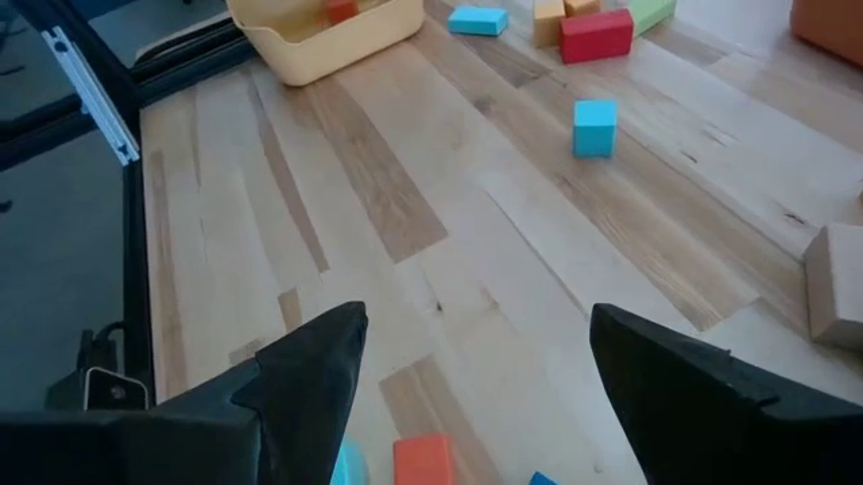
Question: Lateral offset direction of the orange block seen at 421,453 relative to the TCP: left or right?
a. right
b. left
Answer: b

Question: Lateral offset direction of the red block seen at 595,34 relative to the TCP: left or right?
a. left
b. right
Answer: b

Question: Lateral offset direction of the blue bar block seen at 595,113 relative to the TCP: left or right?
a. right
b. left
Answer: a

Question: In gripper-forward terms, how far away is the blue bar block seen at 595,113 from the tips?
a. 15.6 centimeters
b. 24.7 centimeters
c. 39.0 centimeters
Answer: b

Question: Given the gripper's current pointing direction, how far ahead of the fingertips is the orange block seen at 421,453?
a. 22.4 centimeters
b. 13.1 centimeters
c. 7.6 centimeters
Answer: c

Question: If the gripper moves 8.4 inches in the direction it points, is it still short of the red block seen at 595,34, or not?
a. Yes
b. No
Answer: a

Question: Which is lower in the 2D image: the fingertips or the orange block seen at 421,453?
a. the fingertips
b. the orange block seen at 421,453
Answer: b

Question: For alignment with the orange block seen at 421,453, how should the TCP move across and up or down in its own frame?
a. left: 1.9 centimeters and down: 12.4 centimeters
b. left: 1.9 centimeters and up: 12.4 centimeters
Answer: a

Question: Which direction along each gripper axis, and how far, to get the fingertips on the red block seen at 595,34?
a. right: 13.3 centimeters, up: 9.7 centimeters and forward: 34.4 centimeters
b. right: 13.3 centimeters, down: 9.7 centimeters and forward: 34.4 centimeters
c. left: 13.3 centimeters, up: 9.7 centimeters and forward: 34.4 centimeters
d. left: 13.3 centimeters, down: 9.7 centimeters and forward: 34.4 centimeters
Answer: a

